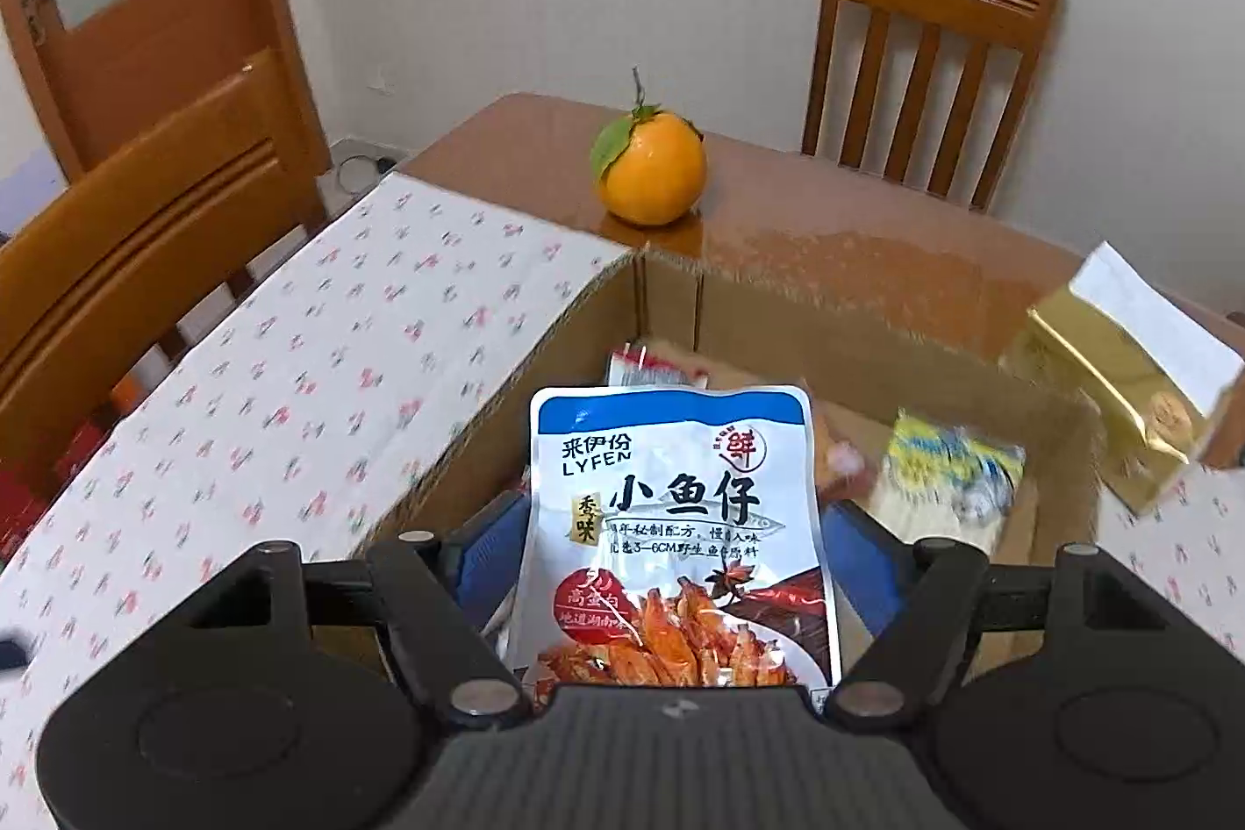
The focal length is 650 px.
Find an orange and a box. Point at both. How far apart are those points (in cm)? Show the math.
Orange: pixel (650, 160), depth ≈ 42.3 cm
Box: pixel (747, 331), depth ≈ 34.2 cm
Difference across the image ≈ 13.0 cm
Depth difference = 42.3 - 34.2 = 8.1 cm
Straight-line distance = √(difference across the image² + depth difference²) = √(13.0² + 8.1²) = 15.3 cm
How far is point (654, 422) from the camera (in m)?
0.15
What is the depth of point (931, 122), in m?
1.03
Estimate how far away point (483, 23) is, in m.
1.37
